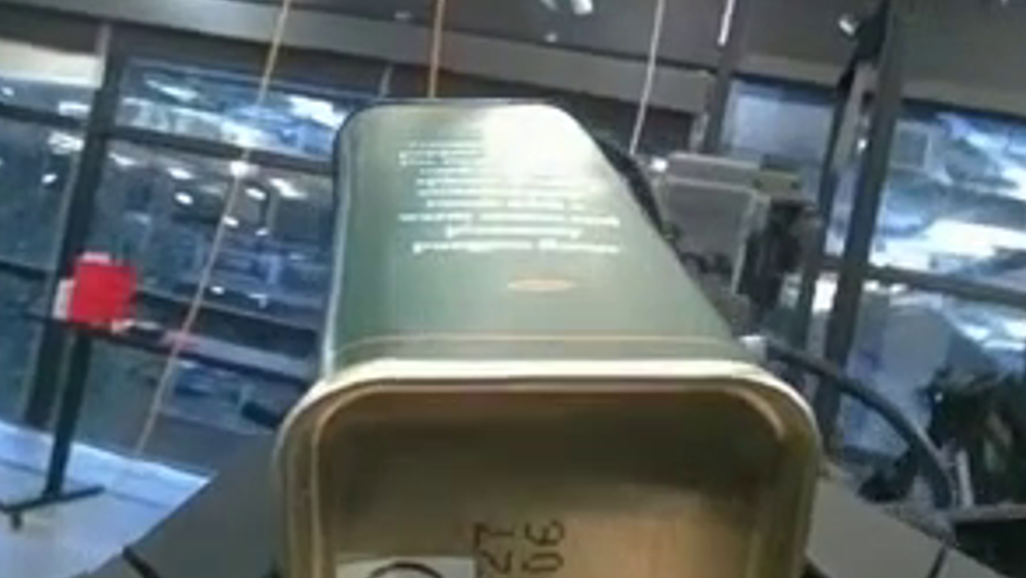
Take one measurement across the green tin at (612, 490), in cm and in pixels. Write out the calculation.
Physical size ≈ 3.4 cm
Opposite edges: (274, 490), (817, 490)
Size in the image = 817 − 274 = 543 px
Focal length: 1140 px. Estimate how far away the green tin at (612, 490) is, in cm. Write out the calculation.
Depth = focal length × physical size / size in the image = 1140 × 3.4 / 543 = 7.1 cm
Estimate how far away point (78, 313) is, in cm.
462.8
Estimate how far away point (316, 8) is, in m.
4.518
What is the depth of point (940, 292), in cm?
387.5
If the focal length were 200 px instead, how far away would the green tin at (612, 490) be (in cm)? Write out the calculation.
Depth = focal length × physical size / size in the image = 200 × 3.4 / 543 = 1.3 cm
